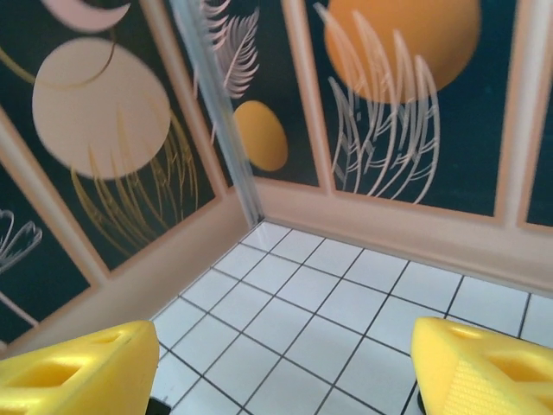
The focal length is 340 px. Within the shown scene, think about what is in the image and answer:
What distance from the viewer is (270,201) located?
3.072 ft

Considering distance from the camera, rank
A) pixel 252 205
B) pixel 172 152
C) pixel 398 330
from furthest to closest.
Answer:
1. pixel 252 205
2. pixel 172 152
3. pixel 398 330

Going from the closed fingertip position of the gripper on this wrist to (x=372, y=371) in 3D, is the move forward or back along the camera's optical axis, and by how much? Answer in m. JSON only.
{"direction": "forward", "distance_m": 0.420}

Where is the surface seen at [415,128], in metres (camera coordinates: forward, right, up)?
(0.568, 0.232, 0.138)

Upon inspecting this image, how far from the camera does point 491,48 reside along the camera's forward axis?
44.3 cm

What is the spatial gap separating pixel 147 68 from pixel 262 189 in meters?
0.401

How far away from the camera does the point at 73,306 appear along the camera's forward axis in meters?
0.664

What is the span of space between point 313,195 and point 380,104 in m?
0.291

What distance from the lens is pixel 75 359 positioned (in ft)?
0.230

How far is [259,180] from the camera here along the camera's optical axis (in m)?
0.916

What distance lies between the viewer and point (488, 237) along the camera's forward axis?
1.934 feet

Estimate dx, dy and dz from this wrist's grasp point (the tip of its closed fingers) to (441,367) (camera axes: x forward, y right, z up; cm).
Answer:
(-1.6, 3.6, -0.1)

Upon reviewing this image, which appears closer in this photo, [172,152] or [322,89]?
[322,89]

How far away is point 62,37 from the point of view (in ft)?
1.890

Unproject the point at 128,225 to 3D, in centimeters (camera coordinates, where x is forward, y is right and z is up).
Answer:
(72.4, -31.5, -3.0)

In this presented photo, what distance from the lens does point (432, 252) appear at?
0.681 m

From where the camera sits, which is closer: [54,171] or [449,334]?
[449,334]

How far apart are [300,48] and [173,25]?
294mm

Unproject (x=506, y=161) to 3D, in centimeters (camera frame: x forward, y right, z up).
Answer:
(50.5, 34.5, 7.4)

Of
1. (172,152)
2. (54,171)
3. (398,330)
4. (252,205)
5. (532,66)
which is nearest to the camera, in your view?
(532,66)

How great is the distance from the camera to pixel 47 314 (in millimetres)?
632

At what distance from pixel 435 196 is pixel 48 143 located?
68.9 cm

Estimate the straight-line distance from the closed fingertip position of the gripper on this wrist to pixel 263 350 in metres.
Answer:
0.540

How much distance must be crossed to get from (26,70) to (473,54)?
678 millimetres

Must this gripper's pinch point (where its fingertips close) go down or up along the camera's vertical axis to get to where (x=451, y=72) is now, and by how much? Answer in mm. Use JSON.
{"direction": "up", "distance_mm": 234}

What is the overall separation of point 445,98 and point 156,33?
1.861 ft
